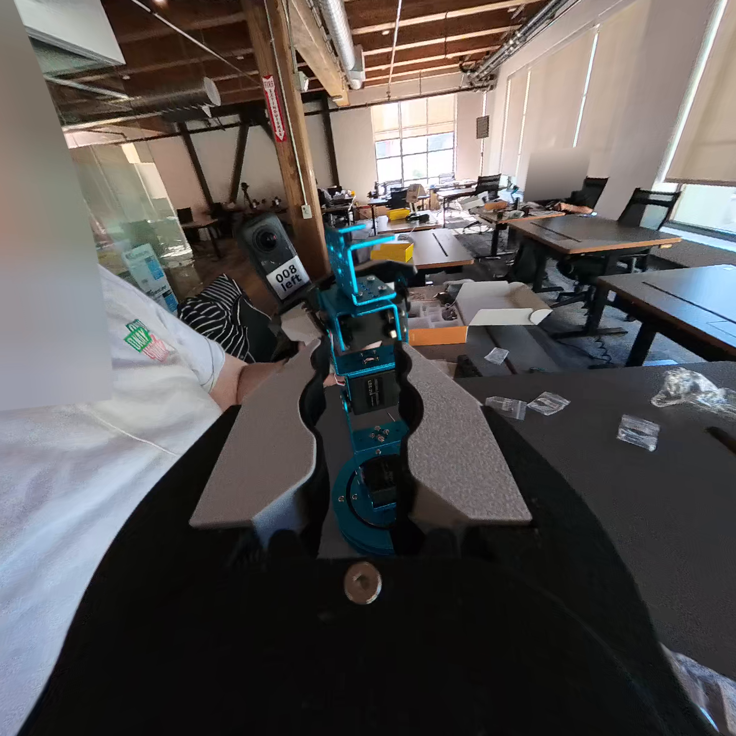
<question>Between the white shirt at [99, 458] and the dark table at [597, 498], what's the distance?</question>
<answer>approx. 514mm</answer>
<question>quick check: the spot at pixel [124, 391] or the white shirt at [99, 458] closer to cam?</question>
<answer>the white shirt at [99, 458]</answer>
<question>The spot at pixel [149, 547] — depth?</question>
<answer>approx. 59mm</answer>
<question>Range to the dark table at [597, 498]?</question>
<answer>approx. 366mm</answer>
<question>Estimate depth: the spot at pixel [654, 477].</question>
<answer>approx. 382mm</answer>
